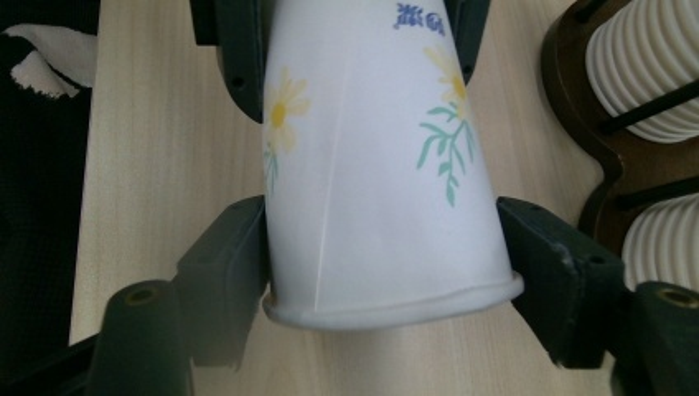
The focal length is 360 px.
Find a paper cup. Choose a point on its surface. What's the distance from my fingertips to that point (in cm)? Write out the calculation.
Where the fingertips would meet: pixel (377, 218), depth ≈ 11.2 cm
Paper cup: pixel (389, 251), depth ≈ 5.8 cm
Ahead = object depth - fingertip depth = 5.8 - 11.2 = -5.4 cm
Right of the fingertips ≈ -0.2 cm
Down from the fingertips ≈ 0.2 cm
Total distance = √(ahead² + right² + down²) = √((-5.4)² + (-0.2)² + 0.2²) = 5.4 cm
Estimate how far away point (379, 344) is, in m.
0.143
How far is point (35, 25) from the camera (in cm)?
23.5
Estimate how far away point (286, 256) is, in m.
0.065
